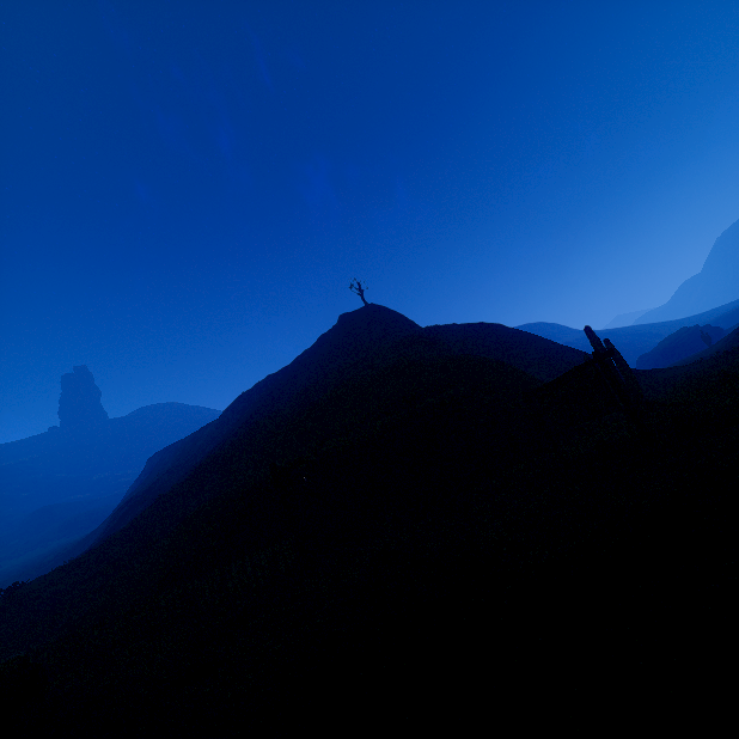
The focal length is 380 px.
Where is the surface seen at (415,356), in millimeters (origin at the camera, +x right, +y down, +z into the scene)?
(2647, -719, 22003)

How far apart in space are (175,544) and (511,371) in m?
16.5

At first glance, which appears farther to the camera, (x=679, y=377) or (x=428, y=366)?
(x=679, y=377)

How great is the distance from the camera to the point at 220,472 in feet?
84.5

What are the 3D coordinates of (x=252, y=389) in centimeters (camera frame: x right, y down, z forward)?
(-1611, 274, 5300)

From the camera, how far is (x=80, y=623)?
16.0 meters

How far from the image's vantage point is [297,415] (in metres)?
22.9

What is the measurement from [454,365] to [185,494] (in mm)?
20388

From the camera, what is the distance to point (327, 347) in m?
43.2

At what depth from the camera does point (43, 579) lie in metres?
23.7

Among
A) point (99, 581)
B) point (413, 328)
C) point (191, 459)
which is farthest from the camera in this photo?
point (191, 459)

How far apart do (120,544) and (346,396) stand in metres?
18.8

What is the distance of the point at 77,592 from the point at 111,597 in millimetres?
6707

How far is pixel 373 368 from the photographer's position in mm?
23845

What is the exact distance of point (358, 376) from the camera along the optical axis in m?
25.2

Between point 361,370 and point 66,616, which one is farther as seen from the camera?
point 361,370

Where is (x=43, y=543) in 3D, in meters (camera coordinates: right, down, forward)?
(-66.00, 35.25, 77.68)

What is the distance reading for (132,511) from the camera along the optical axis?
1659 inches

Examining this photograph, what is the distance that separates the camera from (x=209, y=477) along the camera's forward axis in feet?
86.1

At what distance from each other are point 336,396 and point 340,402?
3.07ft

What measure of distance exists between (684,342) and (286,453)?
81721 millimetres

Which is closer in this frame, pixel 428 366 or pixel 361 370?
pixel 428 366

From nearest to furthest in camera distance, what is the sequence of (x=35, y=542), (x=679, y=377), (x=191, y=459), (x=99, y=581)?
(x=99, y=581) < (x=679, y=377) < (x=191, y=459) < (x=35, y=542)
